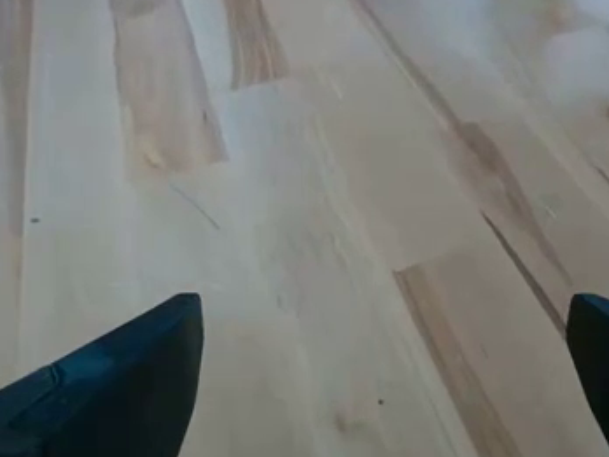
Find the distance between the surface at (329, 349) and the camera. Roughly 18.9 centimetres.
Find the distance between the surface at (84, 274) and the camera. Roughly 22.0 centimetres.
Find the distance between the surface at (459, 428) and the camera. Roughly 16.8 centimetres.
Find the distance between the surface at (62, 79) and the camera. Roughly 30.3 centimetres.
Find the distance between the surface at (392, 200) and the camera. Roughly 22.7 centimetres.
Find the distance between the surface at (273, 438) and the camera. Roughly 17.2 centimetres.
